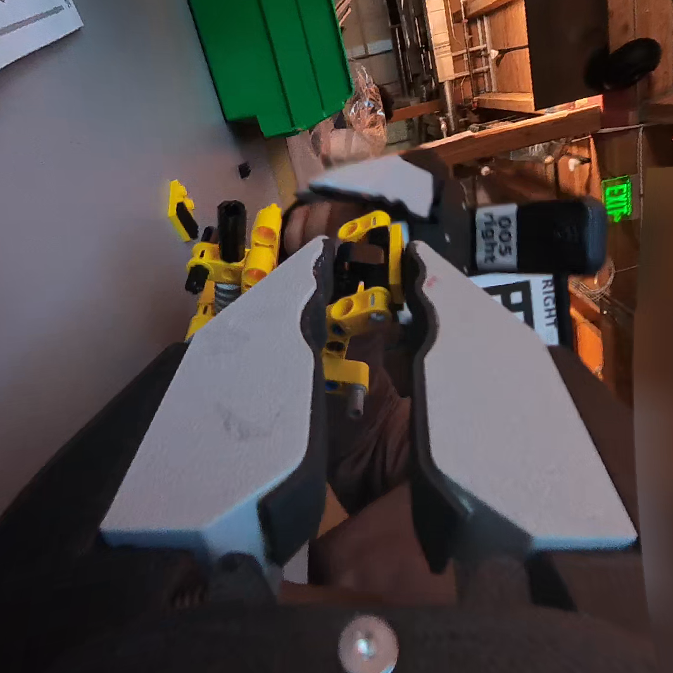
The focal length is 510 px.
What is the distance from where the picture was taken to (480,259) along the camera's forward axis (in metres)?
0.32

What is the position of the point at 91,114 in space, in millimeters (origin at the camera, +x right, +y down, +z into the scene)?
(-80, -74, 168)

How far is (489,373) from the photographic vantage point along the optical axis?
0.285ft

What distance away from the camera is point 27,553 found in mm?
67

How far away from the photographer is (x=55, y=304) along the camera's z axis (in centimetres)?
12.8

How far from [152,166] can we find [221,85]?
0.20 m

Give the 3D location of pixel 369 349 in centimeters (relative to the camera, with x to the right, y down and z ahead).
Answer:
(2.8, 0.8, 40.1)

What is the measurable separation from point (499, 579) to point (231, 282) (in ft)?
0.34

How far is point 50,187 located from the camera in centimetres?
13.6

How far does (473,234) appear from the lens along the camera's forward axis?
0.32 m

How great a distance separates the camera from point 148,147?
0.21 meters

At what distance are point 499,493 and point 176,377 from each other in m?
0.06

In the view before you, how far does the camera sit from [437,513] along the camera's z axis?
0.242ft

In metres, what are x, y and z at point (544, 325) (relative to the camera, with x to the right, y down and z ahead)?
(0.382, -0.025, 0.901)

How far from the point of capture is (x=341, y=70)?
36.6 cm
